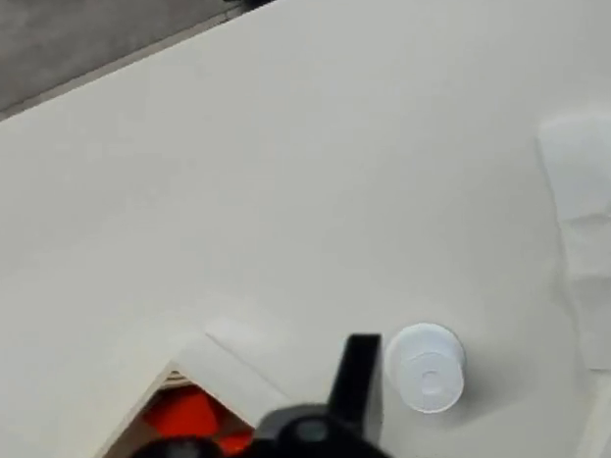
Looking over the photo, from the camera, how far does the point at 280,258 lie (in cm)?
45.2

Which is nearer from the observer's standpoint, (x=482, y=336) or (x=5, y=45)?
(x=482, y=336)

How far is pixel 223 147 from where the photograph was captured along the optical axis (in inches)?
17.69

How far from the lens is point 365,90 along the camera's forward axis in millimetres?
437

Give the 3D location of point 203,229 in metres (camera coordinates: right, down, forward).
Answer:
(-0.060, 0.001, 0.455)

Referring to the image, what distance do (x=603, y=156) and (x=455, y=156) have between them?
3.56 inches

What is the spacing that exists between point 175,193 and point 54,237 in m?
0.08

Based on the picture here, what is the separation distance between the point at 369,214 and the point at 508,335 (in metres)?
0.12

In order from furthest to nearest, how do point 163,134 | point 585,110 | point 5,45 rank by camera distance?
1. point 5,45
2. point 163,134
3. point 585,110

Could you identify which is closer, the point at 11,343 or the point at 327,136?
the point at 327,136

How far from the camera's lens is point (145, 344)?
18.33 inches

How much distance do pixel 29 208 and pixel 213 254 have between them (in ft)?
0.36

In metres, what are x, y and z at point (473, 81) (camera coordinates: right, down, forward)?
(0.101, -0.089, 0.430)

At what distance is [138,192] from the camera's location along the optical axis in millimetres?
457

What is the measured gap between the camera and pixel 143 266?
1.515ft

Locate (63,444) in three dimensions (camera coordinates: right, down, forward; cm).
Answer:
(-14.9, 13.6, 47.7)

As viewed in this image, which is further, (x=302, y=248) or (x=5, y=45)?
(x=5, y=45)

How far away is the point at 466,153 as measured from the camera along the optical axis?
17.08 inches

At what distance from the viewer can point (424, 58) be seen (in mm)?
431

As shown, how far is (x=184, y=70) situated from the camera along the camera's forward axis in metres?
0.45

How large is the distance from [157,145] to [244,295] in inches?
4.03

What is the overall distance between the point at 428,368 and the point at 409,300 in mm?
55

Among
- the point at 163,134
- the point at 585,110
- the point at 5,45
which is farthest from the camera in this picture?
the point at 5,45
